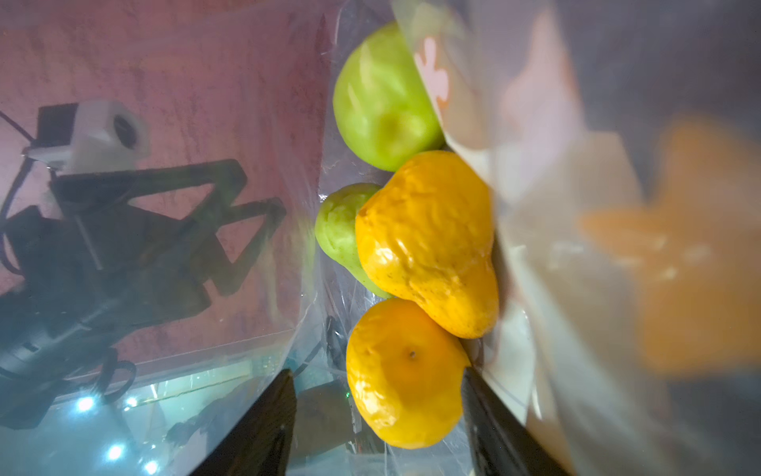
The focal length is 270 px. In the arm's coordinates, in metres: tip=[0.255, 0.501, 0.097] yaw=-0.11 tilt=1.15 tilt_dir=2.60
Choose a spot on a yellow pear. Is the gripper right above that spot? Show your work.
Yellow pear: at (432, 230)
Where the gripper would land: (519, 342)
Gap right in the picture ≈ -0.002 m
Gap up in the picture ≈ 0.051 m
Picture right, in the arm's axes = (cos(yaw), sin(yaw)) = (cos(-0.11), sin(-0.11)) = (0.994, -0.110)
Picture up, in the arm's axes = (-sin(yaw), cos(yaw)) = (0.110, 0.994)
Move = gap right × picture right + gap up × picture up = -0.002 × (0.994, -0.110) + 0.051 × (0.110, 0.994) = (0.004, 0.051) m
Goal = tip + move = (0.255, 0.501) + (0.004, 0.051) = (0.259, 0.552) m
Length of the move = √(0.004² + 0.051²) = 0.051 m
Lined up (within 0.02 m)? 0.051 ≥ 0.02, so no
